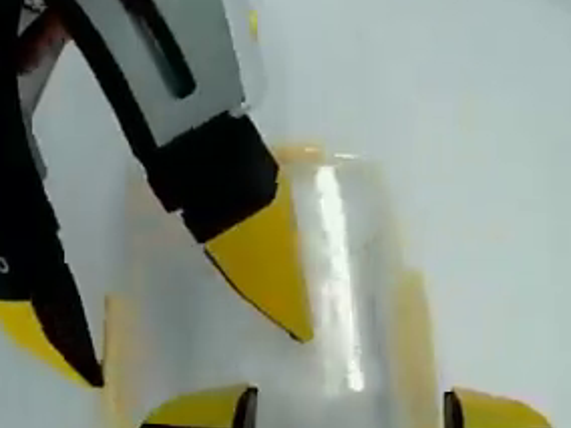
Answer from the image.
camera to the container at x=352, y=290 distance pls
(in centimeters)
22
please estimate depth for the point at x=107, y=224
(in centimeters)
26
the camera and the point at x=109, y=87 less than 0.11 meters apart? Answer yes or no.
yes
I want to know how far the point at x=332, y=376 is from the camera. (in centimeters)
20
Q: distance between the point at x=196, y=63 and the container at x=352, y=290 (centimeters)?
16
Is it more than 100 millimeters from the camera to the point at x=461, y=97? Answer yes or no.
yes
